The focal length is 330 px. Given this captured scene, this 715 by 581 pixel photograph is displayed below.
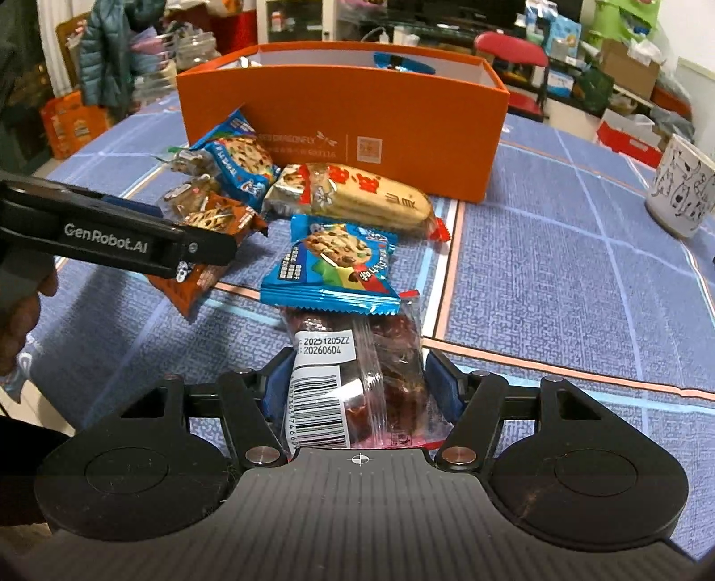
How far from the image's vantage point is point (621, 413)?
0.145m

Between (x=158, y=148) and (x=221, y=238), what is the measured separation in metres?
0.313

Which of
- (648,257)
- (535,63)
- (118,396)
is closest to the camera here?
(118,396)

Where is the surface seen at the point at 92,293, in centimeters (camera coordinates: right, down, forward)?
(-20.4, 1.0, 18.8)

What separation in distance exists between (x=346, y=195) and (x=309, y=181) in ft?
0.091

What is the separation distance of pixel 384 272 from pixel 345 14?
1748 millimetres

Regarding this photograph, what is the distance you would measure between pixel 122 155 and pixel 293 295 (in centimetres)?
40.6

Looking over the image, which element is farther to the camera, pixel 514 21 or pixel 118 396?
pixel 514 21

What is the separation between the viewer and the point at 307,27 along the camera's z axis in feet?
4.667

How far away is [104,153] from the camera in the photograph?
1.186ft

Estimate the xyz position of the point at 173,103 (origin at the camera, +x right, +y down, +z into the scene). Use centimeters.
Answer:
(-36.6, -33.7, 49.3)

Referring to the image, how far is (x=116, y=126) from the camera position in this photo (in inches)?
17.50

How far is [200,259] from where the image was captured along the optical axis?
0.147 meters

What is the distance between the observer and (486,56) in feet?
3.647

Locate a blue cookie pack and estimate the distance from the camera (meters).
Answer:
[335,264], 0.174 meters

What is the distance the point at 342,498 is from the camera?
4.7 centimetres

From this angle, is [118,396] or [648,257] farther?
[648,257]

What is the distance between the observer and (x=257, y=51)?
34.0 cm
